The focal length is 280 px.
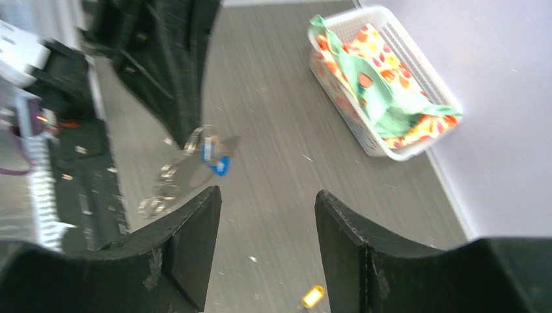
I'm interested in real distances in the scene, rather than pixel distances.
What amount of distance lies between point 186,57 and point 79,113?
0.42 m

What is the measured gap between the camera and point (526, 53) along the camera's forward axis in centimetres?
51.8

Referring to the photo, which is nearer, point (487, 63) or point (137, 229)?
point (137, 229)

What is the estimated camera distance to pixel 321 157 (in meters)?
0.63

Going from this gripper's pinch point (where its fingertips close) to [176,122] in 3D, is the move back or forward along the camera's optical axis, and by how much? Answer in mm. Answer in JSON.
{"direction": "forward", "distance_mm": 51}

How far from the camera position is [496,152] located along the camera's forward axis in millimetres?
607

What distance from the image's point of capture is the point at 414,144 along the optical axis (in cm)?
59.6

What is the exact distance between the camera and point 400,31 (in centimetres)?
69.1

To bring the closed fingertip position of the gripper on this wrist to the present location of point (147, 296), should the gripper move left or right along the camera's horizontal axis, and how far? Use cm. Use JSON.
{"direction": "left", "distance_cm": 2.5}

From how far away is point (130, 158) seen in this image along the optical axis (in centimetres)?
52.2

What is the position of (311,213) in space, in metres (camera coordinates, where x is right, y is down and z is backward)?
(0.081, 0.111, -0.586)

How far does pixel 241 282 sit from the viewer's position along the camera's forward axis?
1.669 ft

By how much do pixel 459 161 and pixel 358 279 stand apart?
75.3cm

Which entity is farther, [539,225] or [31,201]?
[539,225]

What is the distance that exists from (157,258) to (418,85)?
2.474ft

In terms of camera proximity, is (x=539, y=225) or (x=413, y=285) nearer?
(x=413, y=285)

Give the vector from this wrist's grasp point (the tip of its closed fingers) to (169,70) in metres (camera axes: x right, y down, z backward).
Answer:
(-0.064, -0.076, -0.034)

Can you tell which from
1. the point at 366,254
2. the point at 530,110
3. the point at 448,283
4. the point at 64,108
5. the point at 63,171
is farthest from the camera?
the point at 530,110

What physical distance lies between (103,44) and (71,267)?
204mm

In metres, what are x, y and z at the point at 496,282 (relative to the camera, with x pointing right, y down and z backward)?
(0.028, 0.015, -0.035)

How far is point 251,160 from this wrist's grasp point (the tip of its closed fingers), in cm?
44.0

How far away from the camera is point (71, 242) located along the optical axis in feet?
1.49

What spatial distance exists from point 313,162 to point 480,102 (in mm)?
389

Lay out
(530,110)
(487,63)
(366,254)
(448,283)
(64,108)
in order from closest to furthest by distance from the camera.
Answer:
(448,283) < (366,254) < (64,108) < (530,110) < (487,63)

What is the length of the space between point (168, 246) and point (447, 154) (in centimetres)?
79.4

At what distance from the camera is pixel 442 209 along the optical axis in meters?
0.68

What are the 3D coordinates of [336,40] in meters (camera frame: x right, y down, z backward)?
(0.135, -0.251, -0.590)
